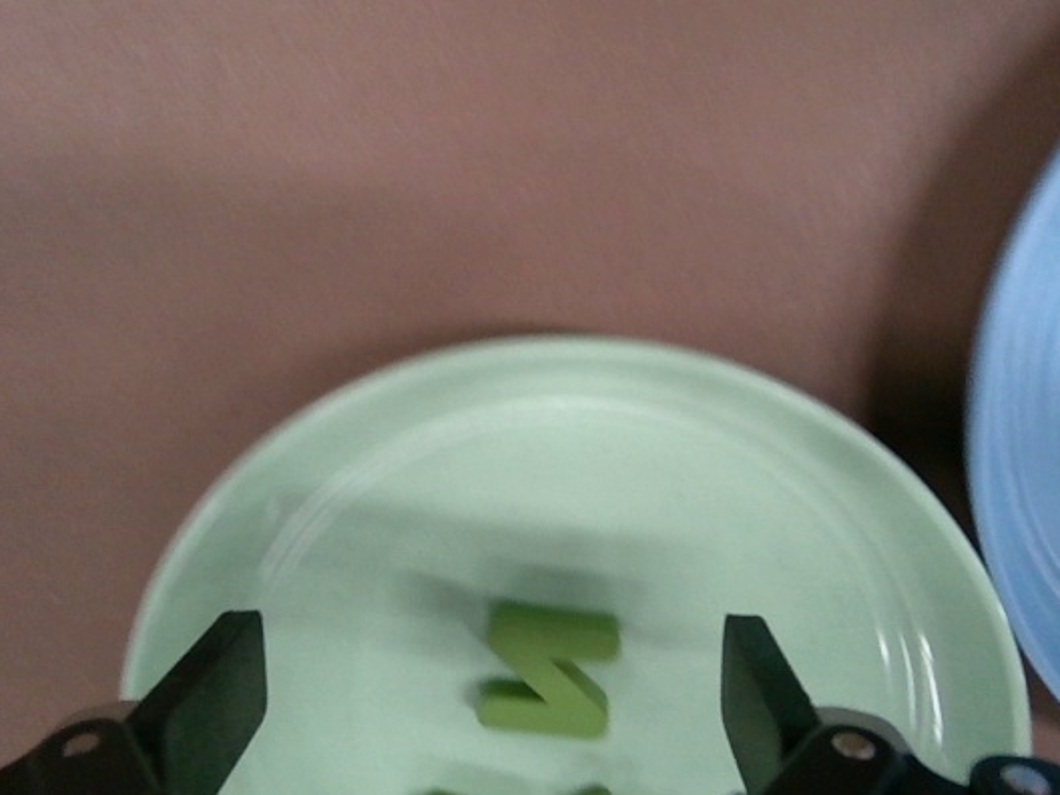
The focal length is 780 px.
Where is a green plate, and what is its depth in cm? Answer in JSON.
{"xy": [659, 486], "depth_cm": 17.9}
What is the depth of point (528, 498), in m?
0.181
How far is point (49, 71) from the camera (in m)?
0.172
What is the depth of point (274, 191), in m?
0.175
